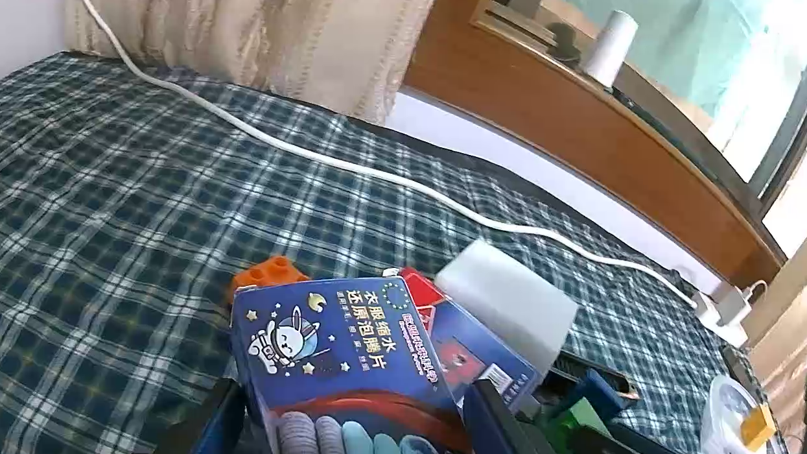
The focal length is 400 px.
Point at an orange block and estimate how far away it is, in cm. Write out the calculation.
Position in the image: (277, 270)
Endpoints: (230, 282), (295, 267)
Size in the image = √((295 - 230)² + (282 - 267)²) = 67 px
Physical size ≈ 3.4 cm
Depth = focal length × physical size / size in the image = 400 × 3.4 / 67 = 20.3 cm
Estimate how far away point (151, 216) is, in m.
0.217
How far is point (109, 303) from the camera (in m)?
0.165
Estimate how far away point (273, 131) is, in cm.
34.1
